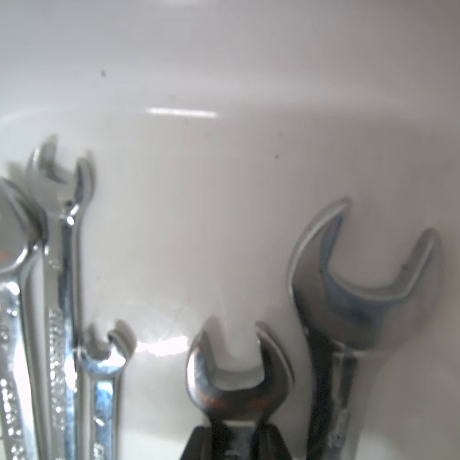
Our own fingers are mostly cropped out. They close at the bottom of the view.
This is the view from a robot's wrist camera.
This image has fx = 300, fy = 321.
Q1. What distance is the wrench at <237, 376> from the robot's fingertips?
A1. Close to 1.0 in.

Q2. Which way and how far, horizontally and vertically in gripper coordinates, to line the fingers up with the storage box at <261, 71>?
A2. You'd move 0.3 in to the right and 3.7 in up.

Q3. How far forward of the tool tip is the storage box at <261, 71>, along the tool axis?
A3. Still 0.6 in.

